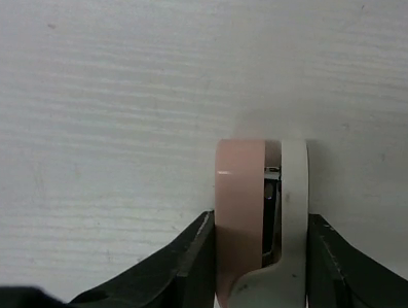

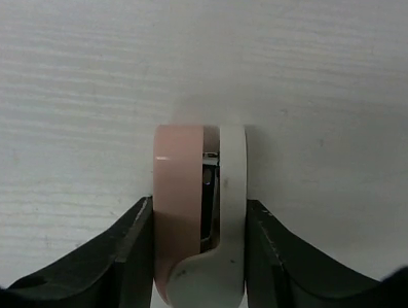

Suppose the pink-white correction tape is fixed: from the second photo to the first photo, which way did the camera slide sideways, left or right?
left
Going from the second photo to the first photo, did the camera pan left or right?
left
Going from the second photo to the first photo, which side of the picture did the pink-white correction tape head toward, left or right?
right
